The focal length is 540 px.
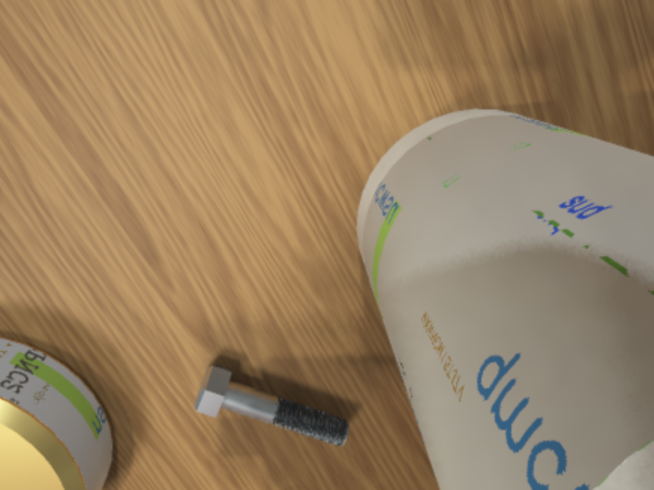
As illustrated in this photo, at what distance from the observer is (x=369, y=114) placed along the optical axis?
160 millimetres

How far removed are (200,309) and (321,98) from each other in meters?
0.079

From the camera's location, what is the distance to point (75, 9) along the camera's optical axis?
0.144m

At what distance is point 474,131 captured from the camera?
0.133m

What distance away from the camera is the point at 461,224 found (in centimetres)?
9.7

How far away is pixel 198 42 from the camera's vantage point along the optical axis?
0.149 meters

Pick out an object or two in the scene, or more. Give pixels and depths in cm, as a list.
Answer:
- bottle (569,321): 6.2 cm
- bolt (266,408): 18.0 cm

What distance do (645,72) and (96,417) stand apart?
0.662 ft

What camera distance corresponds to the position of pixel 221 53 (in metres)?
0.150

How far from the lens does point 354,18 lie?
0.150m

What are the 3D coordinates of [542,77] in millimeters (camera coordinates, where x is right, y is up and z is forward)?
(61, 48, 159)

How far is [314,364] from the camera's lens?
189mm

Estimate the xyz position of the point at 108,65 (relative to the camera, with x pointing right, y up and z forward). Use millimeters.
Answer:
(-62, 51, 149)
